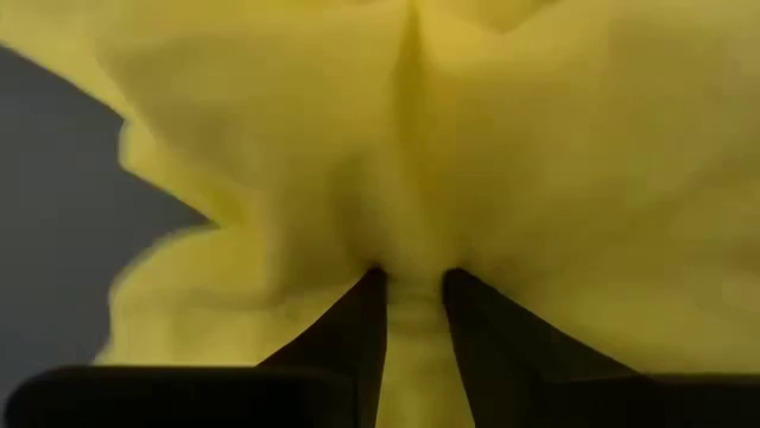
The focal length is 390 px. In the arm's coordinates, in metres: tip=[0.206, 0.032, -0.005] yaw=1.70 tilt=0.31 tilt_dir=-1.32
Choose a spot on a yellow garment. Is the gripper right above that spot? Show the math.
Yellow garment: pixel (413, 257)
Going straight down, the gripper lands at: (418, 279)
Offset right in the image ≈ -0.001 m
Offset up in the image ≈ 0.007 m
Image right, in the arm's axes = (cos(yaw), sin(yaw)) = (cos(1.70), sin(1.70)) = (-0.129, 0.992)
Image up, in the arm's axes = (-sin(yaw), cos(yaw)) = (-0.992, -0.129)
Move = offset right × image right + offset up × image up = -0.001 × (-0.129, 0.992) + 0.007 × (-0.992, -0.129) = (-0.007, -0.002) m
Target = tip + move = (0.206, 0.032) + (-0.007, -0.002) = (0.199, 0.030) m
Distance to move = √((-0.007)² + (-0.002)²) = 0.007 m
Lined up (within 0.02 m)? 0.007 < 0.02, so yes
